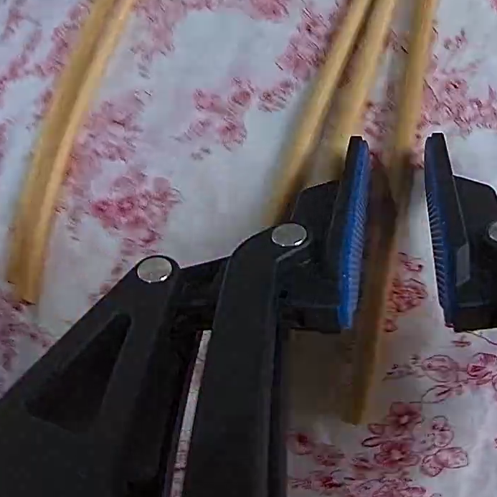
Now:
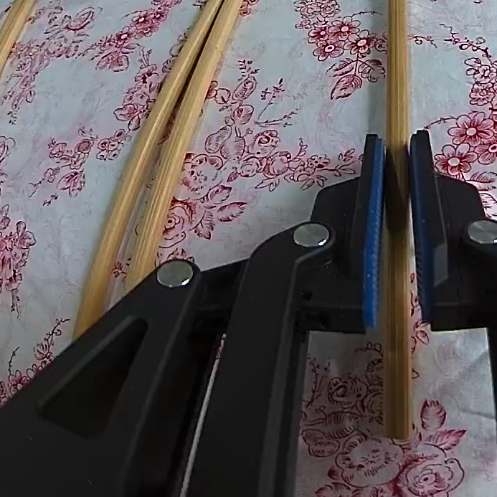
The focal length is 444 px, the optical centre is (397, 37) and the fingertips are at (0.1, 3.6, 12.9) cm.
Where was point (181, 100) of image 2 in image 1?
[357, 49]
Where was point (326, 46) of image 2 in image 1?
out of view
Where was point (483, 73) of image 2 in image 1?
out of view
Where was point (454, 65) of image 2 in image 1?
out of view
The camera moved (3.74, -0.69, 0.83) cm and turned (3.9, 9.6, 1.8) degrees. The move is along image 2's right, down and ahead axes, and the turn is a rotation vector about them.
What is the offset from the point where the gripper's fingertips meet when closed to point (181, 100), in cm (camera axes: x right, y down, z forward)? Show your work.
Match in image 1: (357, 49)
Lens distortion: too large to triangulate
Depth ~ 14.8 cm
Right of the camera ~ -7.9 cm
Down from the camera ~ 2.3 cm
Offset = (right, down, depth) - fingertips = (-7.9, 2.3, 14.8) - (0.1, 3.6, 12.9) = (-8.0, -1.3, 1.9) cm
Between the fingers? no
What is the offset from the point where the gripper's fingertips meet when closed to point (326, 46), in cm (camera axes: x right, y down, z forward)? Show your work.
Match in image 1: out of view, so can't triangulate
Depth ~ 16.0 cm
Right of the camera = (x - centre x) * depth / focal length = (326 - 397) * 16.0 / 444 = -2.6 cm
Down from the camera = (y - centre y) * depth / focal length = (46 - 37) * 16.0 / 444 = 0.3 cm
Offset = (right, down, depth) - fingertips = (-2.6, 0.3, 16.0) - (0.1, 3.6, 12.9) = (-2.7, -3.3, 3.1) cm
Between the fingers? no
